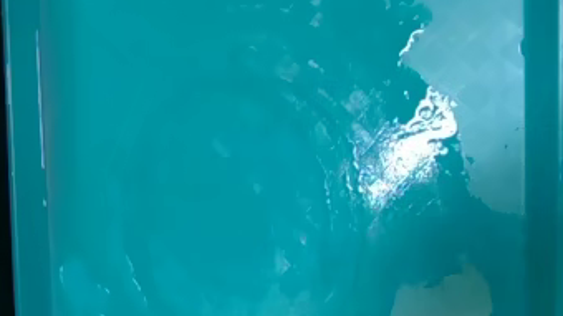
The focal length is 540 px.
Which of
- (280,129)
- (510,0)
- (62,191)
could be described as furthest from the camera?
(62,191)

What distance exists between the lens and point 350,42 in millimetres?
251

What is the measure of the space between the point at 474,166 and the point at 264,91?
0.351ft

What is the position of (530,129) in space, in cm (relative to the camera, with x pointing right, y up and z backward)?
(10.4, 1.2, -22.0)

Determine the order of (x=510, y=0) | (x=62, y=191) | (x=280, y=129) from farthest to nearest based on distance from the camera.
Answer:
(x=62, y=191) > (x=280, y=129) > (x=510, y=0)

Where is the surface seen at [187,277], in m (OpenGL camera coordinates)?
(-0.050, -0.065, -0.293)

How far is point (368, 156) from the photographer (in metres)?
0.249

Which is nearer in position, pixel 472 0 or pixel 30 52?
pixel 472 0

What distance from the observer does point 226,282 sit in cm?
28.3

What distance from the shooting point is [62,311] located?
33.1 cm

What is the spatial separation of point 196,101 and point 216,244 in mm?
76

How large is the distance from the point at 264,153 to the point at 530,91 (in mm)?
126

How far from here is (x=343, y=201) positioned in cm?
25.5

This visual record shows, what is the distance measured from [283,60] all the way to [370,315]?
0.130 m

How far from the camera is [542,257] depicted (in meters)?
0.219

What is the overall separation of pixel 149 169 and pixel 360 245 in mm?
125

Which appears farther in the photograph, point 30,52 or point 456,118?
point 30,52

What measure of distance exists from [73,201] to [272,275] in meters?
0.134

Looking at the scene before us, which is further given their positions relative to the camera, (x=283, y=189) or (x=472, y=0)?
(x=283, y=189)

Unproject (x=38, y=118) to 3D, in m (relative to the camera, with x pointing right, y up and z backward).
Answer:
(-0.146, 0.024, -0.330)

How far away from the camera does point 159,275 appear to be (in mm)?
300

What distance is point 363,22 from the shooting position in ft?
0.812

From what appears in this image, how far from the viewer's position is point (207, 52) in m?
0.282
